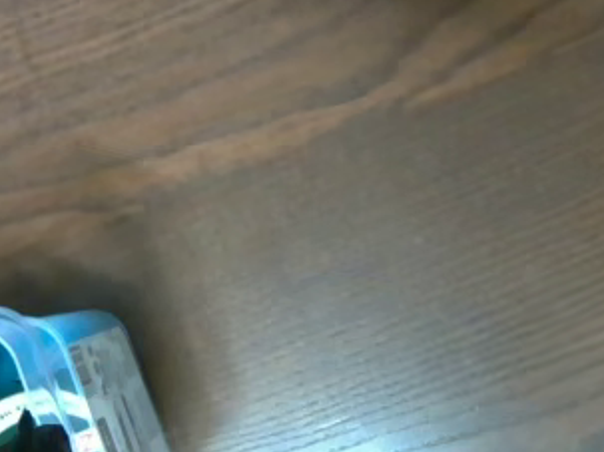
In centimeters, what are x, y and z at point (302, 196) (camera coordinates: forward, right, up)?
(32.2, 0.1, 1.4)

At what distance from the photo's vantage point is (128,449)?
290mm

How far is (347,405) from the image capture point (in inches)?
12.47

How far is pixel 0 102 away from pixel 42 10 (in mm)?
50

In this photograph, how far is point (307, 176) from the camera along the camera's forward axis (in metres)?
0.321

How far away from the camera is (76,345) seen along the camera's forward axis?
27.7 centimetres

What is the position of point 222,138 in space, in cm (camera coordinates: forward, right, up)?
(32.9, -3.8, 4.3)

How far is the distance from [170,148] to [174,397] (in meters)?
0.124

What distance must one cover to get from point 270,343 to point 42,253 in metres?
0.124

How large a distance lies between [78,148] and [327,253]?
0.136 m

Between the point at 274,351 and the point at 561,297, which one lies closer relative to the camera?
the point at 561,297

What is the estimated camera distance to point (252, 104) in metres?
0.326

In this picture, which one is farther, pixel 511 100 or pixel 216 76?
pixel 216 76

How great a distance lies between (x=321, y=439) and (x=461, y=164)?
5.98 inches

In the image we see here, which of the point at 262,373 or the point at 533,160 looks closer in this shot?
the point at 533,160

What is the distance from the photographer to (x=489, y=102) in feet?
1.002

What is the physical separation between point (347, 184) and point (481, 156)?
66 mm

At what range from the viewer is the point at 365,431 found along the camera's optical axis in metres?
0.315

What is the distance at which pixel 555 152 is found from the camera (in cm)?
29.9

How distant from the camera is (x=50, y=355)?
264mm

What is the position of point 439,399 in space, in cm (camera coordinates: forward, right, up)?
(30.9, 6.7, -8.5)
